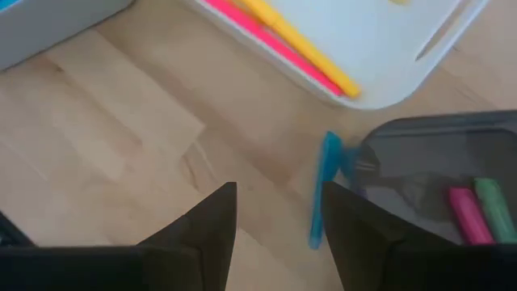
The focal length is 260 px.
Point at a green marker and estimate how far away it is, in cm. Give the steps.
Location: (494, 208)
Edge pixels: (485, 214), (507, 206)
Span in pixels = sqrt((507 - 485)**2 + (214 - 206)**2) = 23 px
Real span ~ 1.4 cm
Distance = focal length * real span / span in pixels = 260 * 1.4 / 23 = 15.8 cm
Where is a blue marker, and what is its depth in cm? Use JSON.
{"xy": [328, 159], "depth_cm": 19.0}
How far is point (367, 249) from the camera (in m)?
0.070
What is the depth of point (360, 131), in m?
0.190
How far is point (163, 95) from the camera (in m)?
0.214
